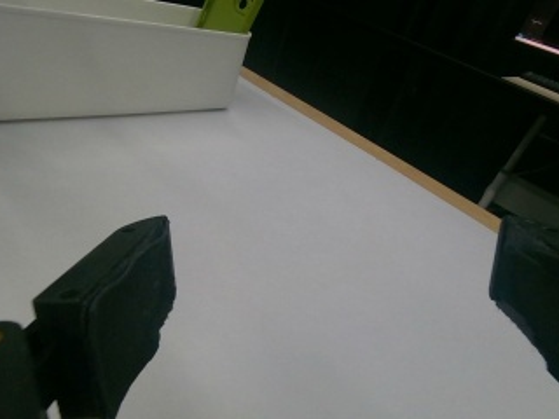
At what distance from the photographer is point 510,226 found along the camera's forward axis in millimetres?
84

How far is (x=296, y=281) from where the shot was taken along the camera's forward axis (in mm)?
264

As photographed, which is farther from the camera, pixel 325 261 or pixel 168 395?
pixel 325 261

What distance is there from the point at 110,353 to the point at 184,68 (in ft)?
1.269

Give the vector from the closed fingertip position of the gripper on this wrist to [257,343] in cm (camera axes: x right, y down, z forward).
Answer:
(-2.6, 6.9, 10.4)

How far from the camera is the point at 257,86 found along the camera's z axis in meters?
0.655

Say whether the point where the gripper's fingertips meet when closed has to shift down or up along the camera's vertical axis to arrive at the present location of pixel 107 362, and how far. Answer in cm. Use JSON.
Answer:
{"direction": "down", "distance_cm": 1.9}

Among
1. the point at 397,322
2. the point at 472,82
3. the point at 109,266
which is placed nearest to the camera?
the point at 109,266

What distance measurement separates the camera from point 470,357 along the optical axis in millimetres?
249

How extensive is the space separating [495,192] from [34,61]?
1718mm

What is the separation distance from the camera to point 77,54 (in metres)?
0.329

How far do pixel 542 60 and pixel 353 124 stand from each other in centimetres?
76.2

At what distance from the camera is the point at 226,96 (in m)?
0.469

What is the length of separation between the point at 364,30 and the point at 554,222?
1.112 metres

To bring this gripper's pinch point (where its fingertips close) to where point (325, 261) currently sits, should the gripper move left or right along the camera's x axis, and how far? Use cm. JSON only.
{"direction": "right", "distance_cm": 2.2}

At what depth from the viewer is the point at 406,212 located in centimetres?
39.3

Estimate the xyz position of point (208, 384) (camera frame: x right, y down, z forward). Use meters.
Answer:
(-0.035, 0.086, 0.188)

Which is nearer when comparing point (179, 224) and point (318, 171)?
point (179, 224)

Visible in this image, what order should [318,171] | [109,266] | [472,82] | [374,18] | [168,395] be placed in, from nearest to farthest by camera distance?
[109,266] → [168,395] → [318,171] → [472,82] → [374,18]

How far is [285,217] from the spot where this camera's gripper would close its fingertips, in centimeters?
21.3

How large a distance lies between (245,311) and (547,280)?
0.593 feet

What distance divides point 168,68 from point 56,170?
0.160 m

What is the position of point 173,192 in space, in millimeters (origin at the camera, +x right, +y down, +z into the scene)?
(-85, -13, 311)

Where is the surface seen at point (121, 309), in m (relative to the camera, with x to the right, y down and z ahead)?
(-0.028, 0.018, 0.069)

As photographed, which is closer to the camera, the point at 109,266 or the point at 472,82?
the point at 109,266

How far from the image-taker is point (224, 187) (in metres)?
0.338

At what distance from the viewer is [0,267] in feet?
0.694
